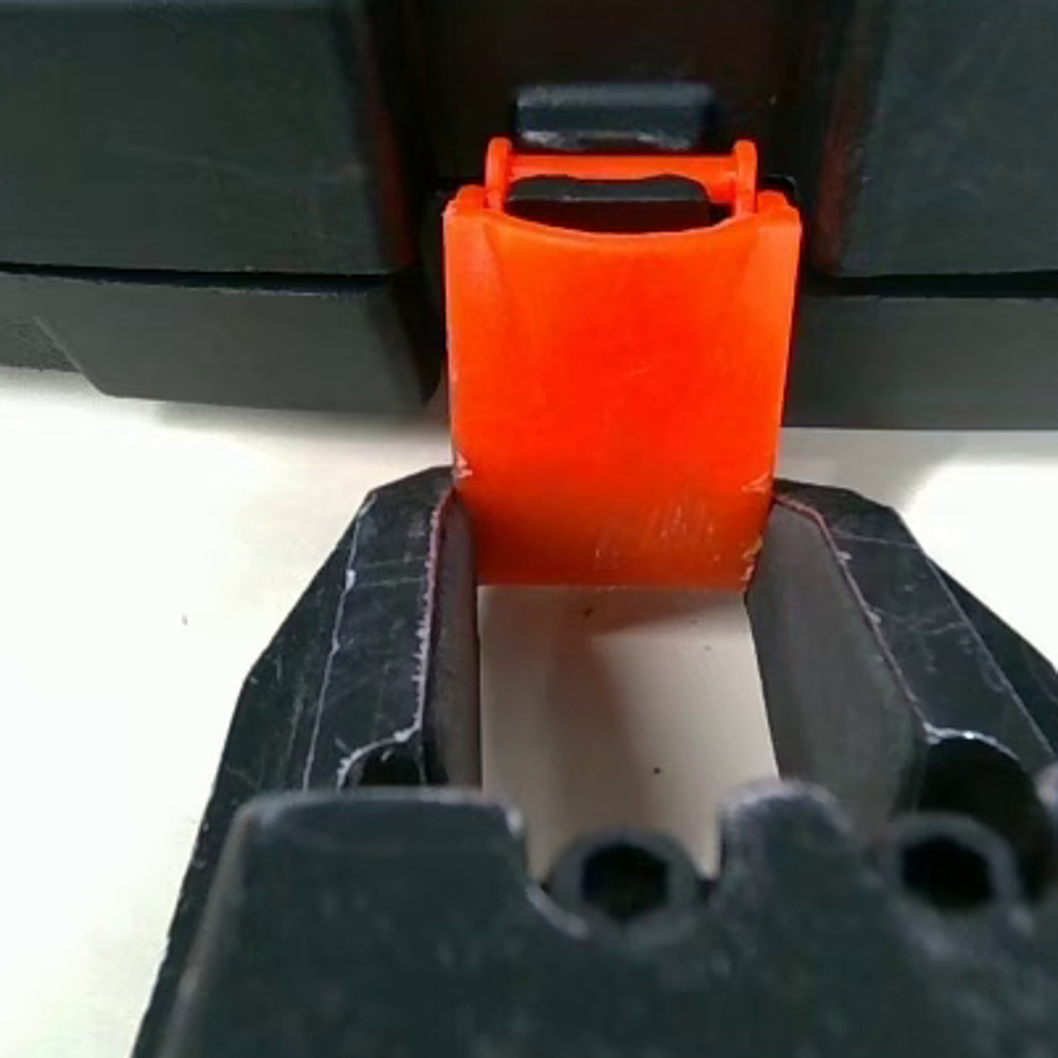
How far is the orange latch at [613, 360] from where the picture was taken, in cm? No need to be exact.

Somewhere near 9 cm.

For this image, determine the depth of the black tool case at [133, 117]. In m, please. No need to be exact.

Depth: 0.07 m.

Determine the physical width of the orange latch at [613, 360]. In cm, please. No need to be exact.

I'd estimate 3 cm.

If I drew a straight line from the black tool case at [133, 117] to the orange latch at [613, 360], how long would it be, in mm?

40 mm or so.

